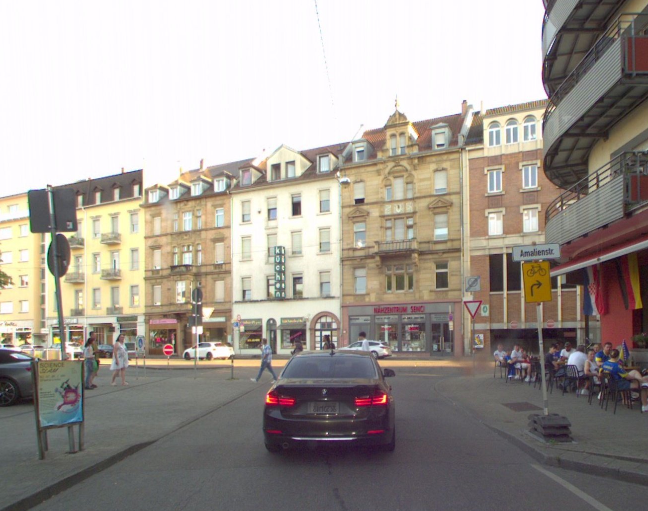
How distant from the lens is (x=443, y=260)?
3926cm

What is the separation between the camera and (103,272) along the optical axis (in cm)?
5655

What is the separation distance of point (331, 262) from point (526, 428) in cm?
3652

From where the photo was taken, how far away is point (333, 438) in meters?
5.62

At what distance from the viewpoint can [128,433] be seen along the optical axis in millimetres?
8234

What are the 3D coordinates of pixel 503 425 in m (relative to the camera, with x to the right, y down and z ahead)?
(3.17, 2.93, 7.92)

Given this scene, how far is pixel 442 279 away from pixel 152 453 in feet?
134

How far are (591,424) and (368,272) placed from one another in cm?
3450

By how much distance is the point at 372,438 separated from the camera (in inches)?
220

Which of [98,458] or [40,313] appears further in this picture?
[40,313]

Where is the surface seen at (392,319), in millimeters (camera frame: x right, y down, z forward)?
(5955, 5364, 40384)

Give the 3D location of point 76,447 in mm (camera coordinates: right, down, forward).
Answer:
(-3435, 2643, 6651)

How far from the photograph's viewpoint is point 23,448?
6.87 m

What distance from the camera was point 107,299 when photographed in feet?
183

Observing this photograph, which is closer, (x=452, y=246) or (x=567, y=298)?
(x=567, y=298)

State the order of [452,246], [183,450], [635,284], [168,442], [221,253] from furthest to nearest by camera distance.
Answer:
[221,253] → [452,246] → [635,284] → [168,442] → [183,450]

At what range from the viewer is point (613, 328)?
41.2 feet

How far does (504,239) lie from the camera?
37.3 m

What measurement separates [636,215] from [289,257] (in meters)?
37.2

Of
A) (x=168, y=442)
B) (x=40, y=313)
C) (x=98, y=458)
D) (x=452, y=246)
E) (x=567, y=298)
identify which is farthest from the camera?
(x=40, y=313)

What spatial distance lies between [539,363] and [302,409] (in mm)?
11909

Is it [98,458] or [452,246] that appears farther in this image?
[452,246]

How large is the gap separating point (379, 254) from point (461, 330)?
9.23 metres
